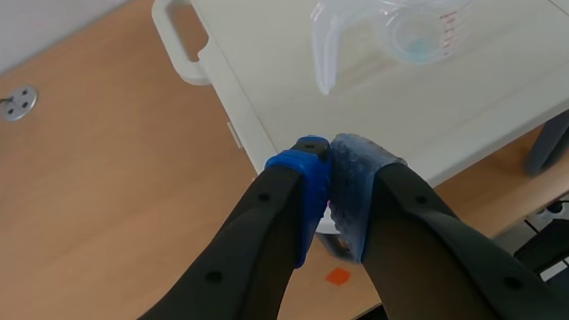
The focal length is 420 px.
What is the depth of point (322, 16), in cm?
29.4
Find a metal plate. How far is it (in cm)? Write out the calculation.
Location: (23, 100)
Endpoints: (4, 119), (35, 88)
Size in the image = √((35 - 4)² + (119 - 88)²) = 44 px
Physical size ≈ 7.5 cm
Distance from the camera = focal length · physical size / size in the image = 420 · 7.5 / 44 = 71.6 cm
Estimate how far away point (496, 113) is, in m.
0.30
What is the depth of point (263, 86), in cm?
36.3
